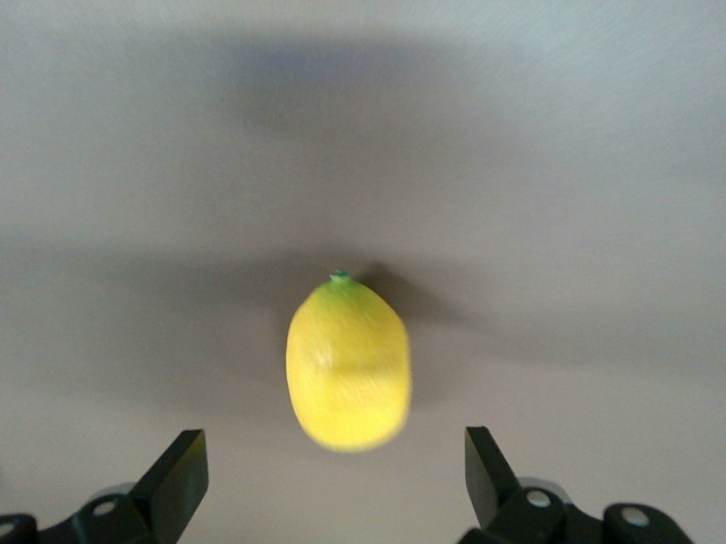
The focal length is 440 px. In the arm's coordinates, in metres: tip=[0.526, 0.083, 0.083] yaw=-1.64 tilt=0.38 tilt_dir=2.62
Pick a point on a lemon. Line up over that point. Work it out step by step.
Lemon: at (348, 359)
Going straight down, the gripper lands at: (352, 381)
Gap right in the picture: about -0.003 m
Gap up in the picture: about 0.009 m
Picture right, in the arm's axes = (cos(yaw), sin(yaw)) = (cos(-1.64), sin(-1.64)) = (-0.069, -0.998)
Picture up, in the arm's axes = (-sin(yaw), cos(yaw)) = (0.998, -0.069)
Move = gap right * picture right + gap up * picture up = -0.003 * (-0.069, -0.998) + 0.009 * (0.998, -0.069) = (0.009, 0.002) m
New position = tip + move = (0.526, 0.083) + (0.009, 0.002) = (0.535, 0.085) m
Distance to move = sqrt(0.009^2 + 0.002^2) = 0.009 m
Lined up before the move (within 0.02 m)? 0.009 < 0.02, so yes
